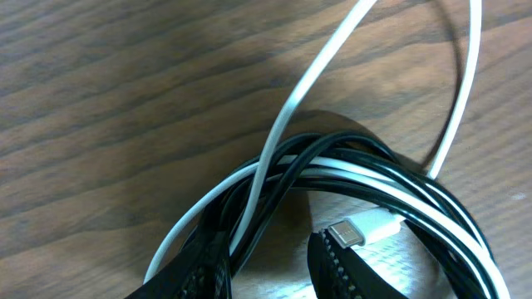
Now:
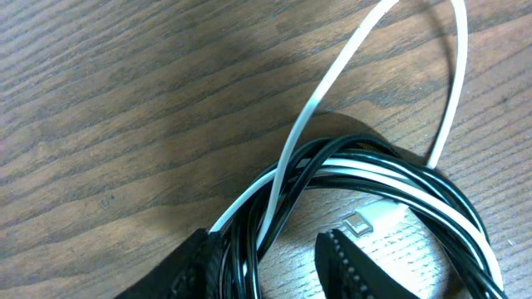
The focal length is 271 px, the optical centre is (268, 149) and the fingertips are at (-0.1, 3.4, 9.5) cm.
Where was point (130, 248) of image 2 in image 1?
[47, 283]
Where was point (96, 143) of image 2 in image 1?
[4, 154]
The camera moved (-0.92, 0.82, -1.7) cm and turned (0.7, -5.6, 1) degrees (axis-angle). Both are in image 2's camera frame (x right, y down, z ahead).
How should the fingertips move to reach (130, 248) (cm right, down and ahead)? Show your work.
Match in image 1: (47, 283)
Lens distortion: small
Without the rotation = (47, 283) rotated by (-0.7, 5.6, -1) degrees = (89, 281)
Shift in x = 89 − 130 = -41 px
Pixels from centre = 89 − 268 = -179 px
Depth = (focal length × move right − pixels from centre × move ahead) / shift = (271 × (-0.92) − (-179) × (-1.7)) / (-41) = (-249.32 − 304.3) / (-41) = -553.62 / (-41) = 13.5 cm
Right of the camera = (x − centre x) × depth / focal length = (130 − 268) × 13.5 / 271 = -6.9 cm
Down from the camera = (y − centre y) × depth / focal length = (248 − 149) × 13.5 / 271 = 4.9 cm
Offset = (right, down, depth) − fingertips = (-6.9, 4.9, 13.5) − (-0.1, 3.4, 9.5) = (-6.8, 1.5, 4.0) cm
If I closed now, would that point be between the fingertips? no
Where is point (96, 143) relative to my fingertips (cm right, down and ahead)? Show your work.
Match in image 1: (4, 154)
Lens distortion: small
Without the rotation = (4, 154) rotated by (-0.7, 5.6, -1) degrees = (51, 161)
Shift in x = 51 − 96 = -45 px
Pixels from centre = 51 − 268 = -217 px
Depth = (focal length × move right − pixels from centre × move ahead) / shift = (271 × (-0.92) − (-217) × (-1.7)) / (-45) = (-249.32 − 368.9) / (-45) = -618.22 / (-45) = 13.7 cm
Right of the camera = (x − centre x) × depth / focal length = (96 − 268) × 13.7 / 271 = -8.7 cm
Down from the camera = (y − centre y) × depth / focal length = (143 − 149) × 13.7 / 271 = -0.3 cm
Offset = (right, down, depth) − fingertips = (-8.7, -0.3, 13.7) − (-0.1, 3.4, 9.5) = (-8.6, -3.7, 4.2) cm
If I closed now, would that point be between the fingertips? no
